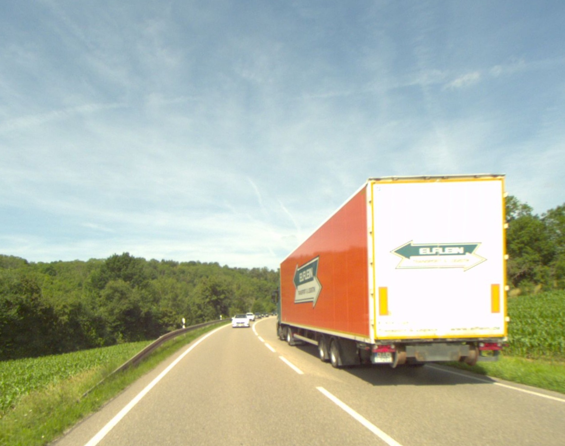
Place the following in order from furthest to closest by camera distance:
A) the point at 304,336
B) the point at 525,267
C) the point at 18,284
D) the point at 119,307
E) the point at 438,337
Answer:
the point at 119,307 → the point at 18,284 → the point at 304,336 → the point at 525,267 → the point at 438,337

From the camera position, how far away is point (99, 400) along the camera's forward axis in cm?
669

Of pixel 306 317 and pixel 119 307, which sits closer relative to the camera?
pixel 306 317

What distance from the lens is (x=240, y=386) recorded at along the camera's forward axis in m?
8.72

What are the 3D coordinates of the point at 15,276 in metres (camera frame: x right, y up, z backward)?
(-27.62, -5.01, -38.82)

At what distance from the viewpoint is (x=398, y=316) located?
669cm

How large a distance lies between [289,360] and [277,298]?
8.95 meters

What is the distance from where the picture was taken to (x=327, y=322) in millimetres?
11150

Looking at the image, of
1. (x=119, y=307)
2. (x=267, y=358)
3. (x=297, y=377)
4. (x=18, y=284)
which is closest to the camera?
(x=297, y=377)

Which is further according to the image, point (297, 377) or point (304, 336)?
point (304, 336)

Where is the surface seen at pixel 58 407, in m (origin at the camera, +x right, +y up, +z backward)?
(-3.55, -2.86, -5.65)

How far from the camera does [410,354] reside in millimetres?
6178

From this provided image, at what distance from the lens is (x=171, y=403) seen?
22.5ft

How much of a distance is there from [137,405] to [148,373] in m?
3.88

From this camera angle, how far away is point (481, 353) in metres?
6.40

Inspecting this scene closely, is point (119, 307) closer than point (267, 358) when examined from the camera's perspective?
No

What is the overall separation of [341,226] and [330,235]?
1.05 meters

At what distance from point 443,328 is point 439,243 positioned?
4.09 feet

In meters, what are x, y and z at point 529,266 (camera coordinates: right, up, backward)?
(3.55, -0.70, -6.71)

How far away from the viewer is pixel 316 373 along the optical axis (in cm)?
1062

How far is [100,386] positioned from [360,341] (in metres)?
5.51

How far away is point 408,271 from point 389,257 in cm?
76

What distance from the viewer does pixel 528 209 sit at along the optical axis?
689cm
